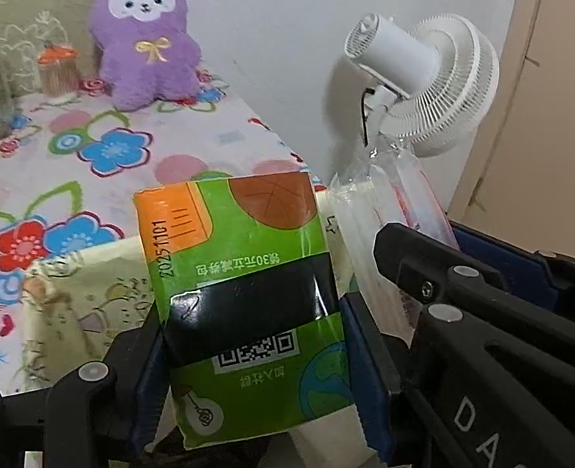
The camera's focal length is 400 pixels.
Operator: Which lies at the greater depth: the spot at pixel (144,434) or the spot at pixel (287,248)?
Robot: The spot at pixel (287,248) is more distant.
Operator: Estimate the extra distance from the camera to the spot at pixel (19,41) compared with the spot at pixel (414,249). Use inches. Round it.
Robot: I'd say 12 in.
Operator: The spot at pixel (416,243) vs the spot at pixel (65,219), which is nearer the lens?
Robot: Should be the spot at pixel (416,243).
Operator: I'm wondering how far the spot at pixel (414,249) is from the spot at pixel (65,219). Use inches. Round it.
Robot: About 12 in, straight-line.
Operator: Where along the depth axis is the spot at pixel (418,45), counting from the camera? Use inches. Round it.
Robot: Close to 24 in.
